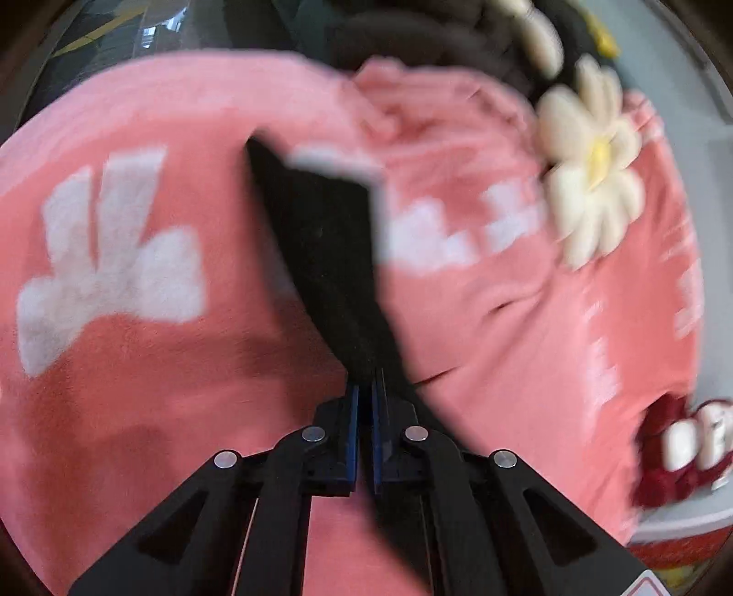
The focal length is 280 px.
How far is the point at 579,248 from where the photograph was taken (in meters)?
0.491

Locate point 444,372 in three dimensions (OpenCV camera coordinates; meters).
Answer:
(0.051, 0.043, 0.183)

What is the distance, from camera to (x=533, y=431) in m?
0.238

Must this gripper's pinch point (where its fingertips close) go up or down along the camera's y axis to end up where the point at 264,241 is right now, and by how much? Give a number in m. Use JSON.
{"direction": "up", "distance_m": 0.066}

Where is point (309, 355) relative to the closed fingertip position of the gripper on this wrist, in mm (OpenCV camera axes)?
(-28, -11, 3)

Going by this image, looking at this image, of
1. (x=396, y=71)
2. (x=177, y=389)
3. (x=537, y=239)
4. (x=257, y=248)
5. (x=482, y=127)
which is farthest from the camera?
(x=537, y=239)

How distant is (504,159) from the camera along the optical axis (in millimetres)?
313

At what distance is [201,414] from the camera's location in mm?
100

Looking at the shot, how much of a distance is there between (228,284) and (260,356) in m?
0.035

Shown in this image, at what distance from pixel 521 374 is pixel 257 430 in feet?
0.770

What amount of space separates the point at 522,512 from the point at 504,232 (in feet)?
1.096

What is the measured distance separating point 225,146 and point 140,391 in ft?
0.395

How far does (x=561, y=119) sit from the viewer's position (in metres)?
0.319

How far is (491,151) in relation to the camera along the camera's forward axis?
0.303 m

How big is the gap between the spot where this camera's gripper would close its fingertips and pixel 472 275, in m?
0.170

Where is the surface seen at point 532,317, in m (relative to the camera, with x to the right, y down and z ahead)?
(0.196, 0.012, 0.300)

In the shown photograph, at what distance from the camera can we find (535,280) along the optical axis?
33.8cm

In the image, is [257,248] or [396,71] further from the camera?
[396,71]

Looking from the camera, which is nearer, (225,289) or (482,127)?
(225,289)

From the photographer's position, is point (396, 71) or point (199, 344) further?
point (396, 71)

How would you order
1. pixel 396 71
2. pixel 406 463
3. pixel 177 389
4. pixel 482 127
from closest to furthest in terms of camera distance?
pixel 406 463, pixel 177 389, pixel 396 71, pixel 482 127

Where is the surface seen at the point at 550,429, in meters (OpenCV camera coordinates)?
(0.223, 0.148, 0.271)

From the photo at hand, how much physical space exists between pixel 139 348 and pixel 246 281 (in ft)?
0.187

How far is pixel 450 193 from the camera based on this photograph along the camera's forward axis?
29.3 centimetres

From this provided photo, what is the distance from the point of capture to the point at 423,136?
28.0 cm

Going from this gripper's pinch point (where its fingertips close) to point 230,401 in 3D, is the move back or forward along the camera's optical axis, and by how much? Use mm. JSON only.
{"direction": "back", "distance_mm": 22}

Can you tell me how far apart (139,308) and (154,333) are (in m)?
0.012
